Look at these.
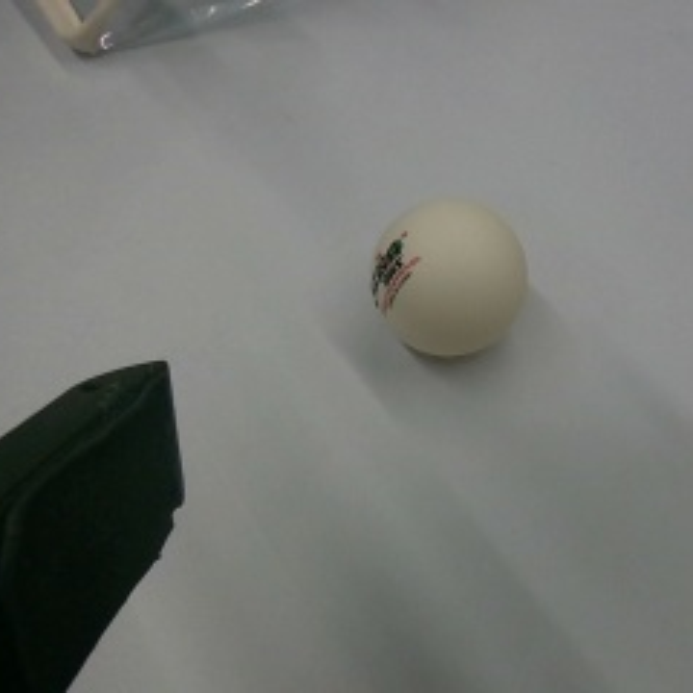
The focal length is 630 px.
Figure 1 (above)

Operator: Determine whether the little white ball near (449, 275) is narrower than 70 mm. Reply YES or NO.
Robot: YES.
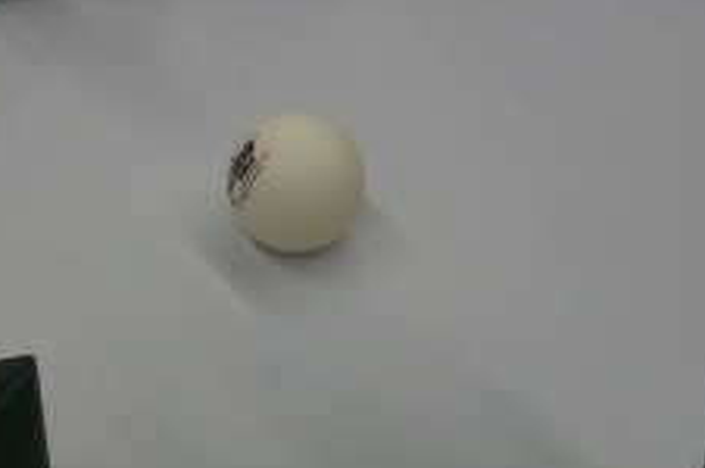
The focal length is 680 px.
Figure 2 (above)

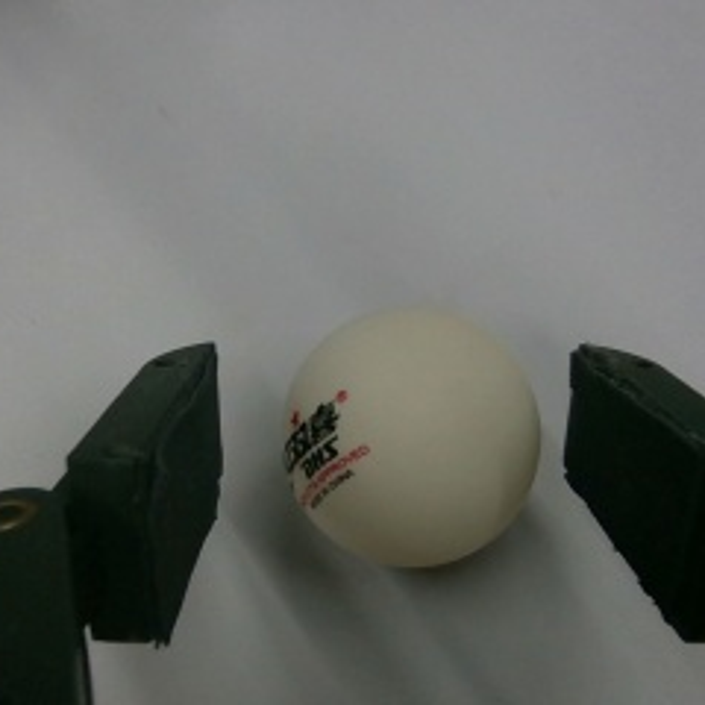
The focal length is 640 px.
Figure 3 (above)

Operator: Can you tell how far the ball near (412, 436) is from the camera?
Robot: Roughly 81 mm.
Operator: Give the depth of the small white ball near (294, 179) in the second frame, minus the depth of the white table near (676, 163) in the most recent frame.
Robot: 29 mm.
